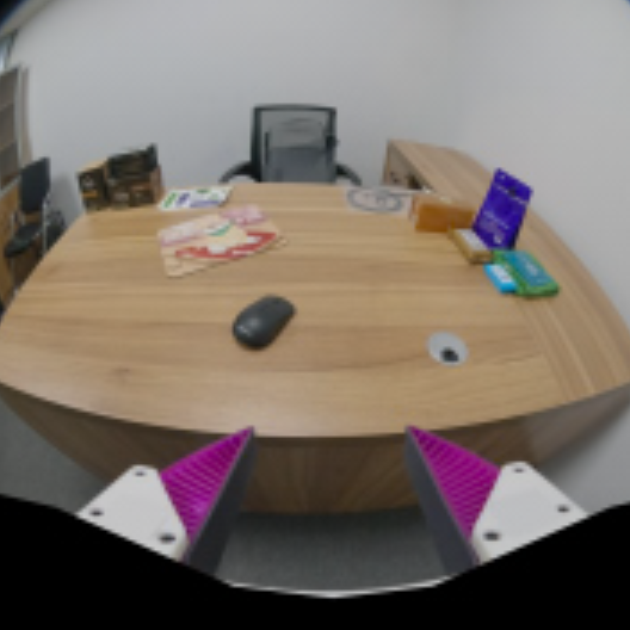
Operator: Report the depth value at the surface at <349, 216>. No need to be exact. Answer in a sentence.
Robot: I'd say 742 mm.
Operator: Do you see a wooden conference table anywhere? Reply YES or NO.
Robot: YES
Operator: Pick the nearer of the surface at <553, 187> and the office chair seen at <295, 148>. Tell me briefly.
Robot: the surface at <553, 187>
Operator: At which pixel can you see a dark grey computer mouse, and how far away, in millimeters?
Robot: <263, 320>, 446 mm
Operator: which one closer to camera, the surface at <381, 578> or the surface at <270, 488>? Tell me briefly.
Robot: The surface at <270, 488>, it seems.
